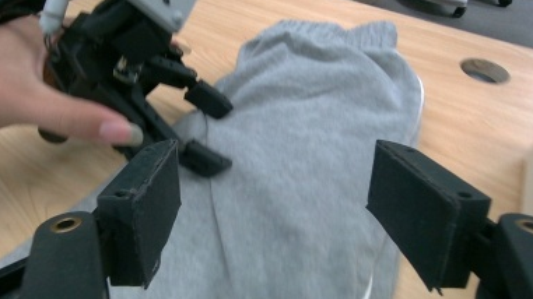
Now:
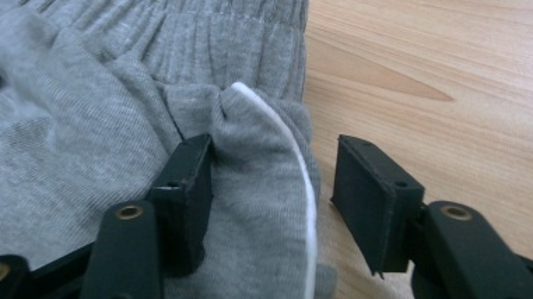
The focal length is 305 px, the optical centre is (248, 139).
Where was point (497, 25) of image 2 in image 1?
[425, 76]
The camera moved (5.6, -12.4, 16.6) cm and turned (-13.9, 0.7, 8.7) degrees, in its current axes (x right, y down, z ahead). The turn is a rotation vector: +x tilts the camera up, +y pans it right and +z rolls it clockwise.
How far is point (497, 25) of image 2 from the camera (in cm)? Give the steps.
Match in image 1: (425, 76)
Lens distortion: small
Corrected for the turn = (425, 76) rotated by (13.9, -0.7, -8.7) degrees = (418, -35)
Parallax in x = 418 - 497 = -79 px
Pixels from centre = 418 - 248 = 170 px
Depth = (focal length × move right - pixels from centre × move ahead) / parallax = (305 × 5.6 - 170 × 16.6) / (-79) = (1708 - 2822) / (-79) = -1114 / (-79) = 14.1 cm
